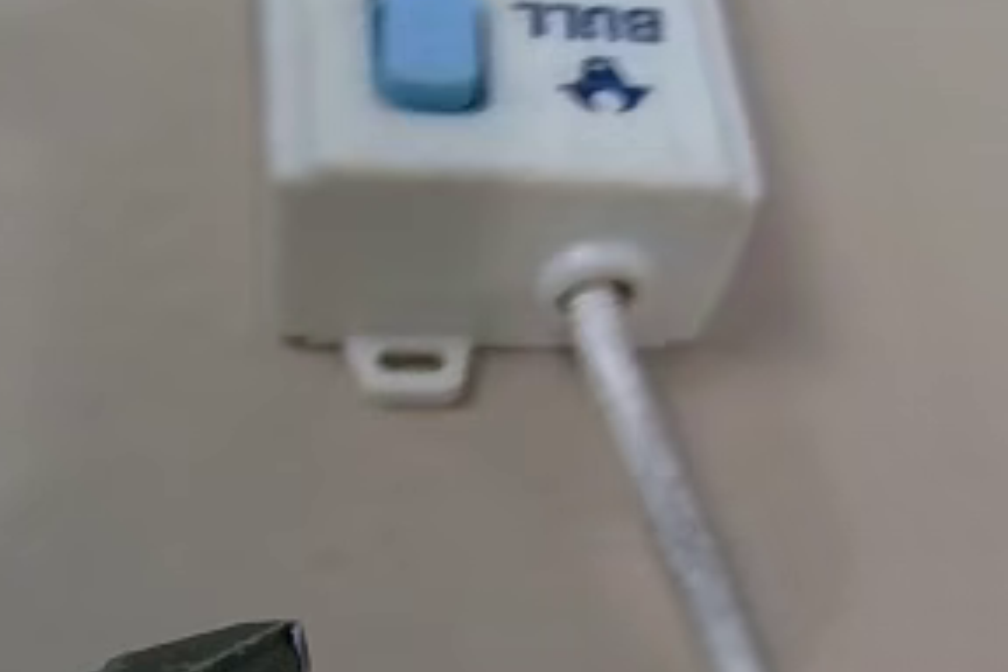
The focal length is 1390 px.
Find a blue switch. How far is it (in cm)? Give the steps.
Pixel: (432, 22)
Edges: (372, 45), (484, 45)
Apparent span = 484 - 372 = 112 px
Physical span: about 1.3 cm
Distance = focal length * physical span / apparent span = 1390 * 1.3 / 112 = 16.1 cm
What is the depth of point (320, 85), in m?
0.156
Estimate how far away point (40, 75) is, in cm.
18.7
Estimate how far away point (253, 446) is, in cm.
16.9
